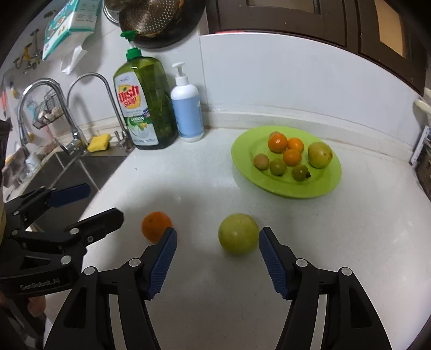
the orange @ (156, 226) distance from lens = 193 millimetres
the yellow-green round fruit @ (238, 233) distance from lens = 169 millimetres
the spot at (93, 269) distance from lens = 61 millimetres
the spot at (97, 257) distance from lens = 190 millimetres
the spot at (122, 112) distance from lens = 306 millimetres
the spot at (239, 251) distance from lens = 172 millimetres
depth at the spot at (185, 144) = 376 millimetres
